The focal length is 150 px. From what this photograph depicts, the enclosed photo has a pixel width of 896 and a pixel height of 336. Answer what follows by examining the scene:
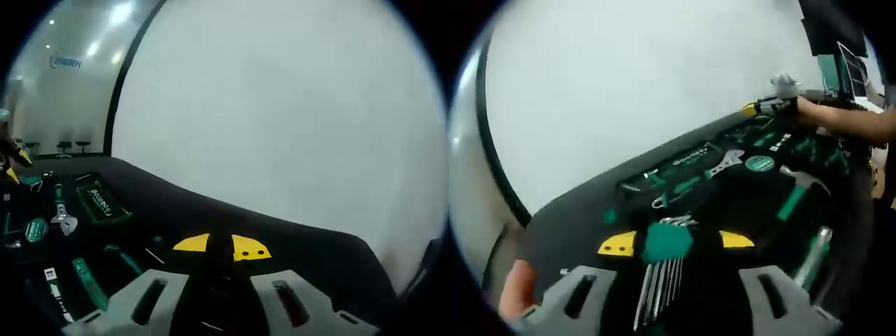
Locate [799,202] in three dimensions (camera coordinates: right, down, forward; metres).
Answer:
(0.151, 0.042, 0.130)

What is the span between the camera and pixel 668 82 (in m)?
0.53

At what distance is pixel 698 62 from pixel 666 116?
31.4 centimetres

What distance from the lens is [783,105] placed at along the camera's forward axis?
11.02 inches

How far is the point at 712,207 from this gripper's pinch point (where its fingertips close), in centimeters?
7.4

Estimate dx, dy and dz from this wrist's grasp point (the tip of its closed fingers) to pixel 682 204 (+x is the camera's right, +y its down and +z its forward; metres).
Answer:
(0.012, 0.001, 0.077)

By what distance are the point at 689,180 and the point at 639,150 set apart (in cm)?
36.6

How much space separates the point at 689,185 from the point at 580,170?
449mm

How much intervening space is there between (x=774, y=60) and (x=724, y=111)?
34.19 inches

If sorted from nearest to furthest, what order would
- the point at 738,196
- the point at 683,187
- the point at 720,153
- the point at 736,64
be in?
the point at 738,196 → the point at 683,187 → the point at 720,153 → the point at 736,64

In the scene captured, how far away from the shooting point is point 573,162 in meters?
0.46

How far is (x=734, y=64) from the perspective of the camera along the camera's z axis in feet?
2.12

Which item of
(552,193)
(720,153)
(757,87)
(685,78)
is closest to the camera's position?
(720,153)

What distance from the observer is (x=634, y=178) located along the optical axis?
0.32 meters

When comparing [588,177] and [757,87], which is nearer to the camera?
[588,177]

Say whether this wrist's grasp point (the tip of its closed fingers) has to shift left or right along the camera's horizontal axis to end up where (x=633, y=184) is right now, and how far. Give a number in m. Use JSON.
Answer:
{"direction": "left", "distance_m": 0.083}

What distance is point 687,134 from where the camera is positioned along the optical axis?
586 mm

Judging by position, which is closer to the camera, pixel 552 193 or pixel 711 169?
pixel 711 169

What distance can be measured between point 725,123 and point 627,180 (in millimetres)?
433

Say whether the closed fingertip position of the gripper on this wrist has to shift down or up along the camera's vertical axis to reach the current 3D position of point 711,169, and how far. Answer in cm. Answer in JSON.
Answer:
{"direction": "up", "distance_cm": 4.8}

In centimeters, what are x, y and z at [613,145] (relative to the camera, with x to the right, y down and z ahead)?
(-22.7, -8.3, 51.3)

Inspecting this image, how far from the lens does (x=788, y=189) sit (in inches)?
6.06

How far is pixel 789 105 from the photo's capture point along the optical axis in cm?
27.1

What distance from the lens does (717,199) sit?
0.19m

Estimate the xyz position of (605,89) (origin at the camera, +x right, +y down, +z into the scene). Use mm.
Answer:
(-249, -279, 435)

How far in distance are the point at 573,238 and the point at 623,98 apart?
471 millimetres
